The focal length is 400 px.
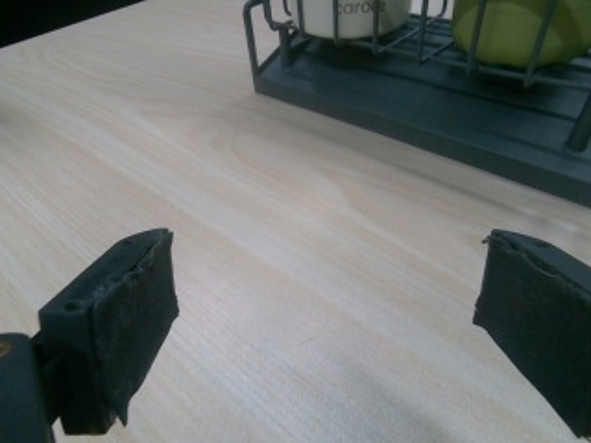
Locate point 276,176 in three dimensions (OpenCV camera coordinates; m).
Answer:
(-0.011, -0.026, 0.227)

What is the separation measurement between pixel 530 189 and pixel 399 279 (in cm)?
9.1

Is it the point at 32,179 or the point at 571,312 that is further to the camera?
the point at 32,179

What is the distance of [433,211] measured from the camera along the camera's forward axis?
19.7 centimetres

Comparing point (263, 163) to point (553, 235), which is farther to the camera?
point (263, 163)

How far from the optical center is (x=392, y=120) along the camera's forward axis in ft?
0.775

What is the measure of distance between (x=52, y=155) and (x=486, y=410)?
0.927 feet

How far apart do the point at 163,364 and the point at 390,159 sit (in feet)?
0.520

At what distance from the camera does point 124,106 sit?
0.310 m

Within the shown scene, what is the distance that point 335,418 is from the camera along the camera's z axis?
13.1cm

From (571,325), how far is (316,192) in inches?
5.96

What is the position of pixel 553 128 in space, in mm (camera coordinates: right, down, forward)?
(130, -47, 203)

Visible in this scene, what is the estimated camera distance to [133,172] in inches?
9.53

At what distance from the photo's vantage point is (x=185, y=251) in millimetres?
190

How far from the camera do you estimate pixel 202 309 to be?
16.6cm

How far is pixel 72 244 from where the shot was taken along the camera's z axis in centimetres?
20.1

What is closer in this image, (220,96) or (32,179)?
(32,179)

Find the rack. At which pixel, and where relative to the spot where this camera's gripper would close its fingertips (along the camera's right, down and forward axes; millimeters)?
(453, 102), offset (83, -74, 116)
